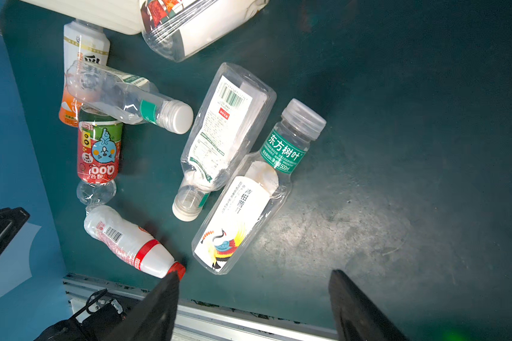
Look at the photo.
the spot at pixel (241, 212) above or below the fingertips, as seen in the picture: Above.
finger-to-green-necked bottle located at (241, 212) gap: 11 cm.
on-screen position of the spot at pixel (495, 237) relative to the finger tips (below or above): Above.
